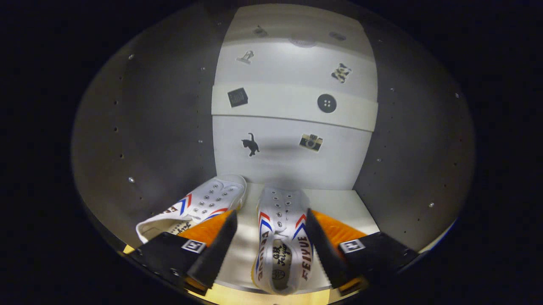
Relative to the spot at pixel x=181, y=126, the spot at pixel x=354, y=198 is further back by 3.5 in.
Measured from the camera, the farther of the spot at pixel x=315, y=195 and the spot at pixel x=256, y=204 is the spot at pixel x=315, y=195.
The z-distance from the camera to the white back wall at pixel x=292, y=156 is 10.9 in.
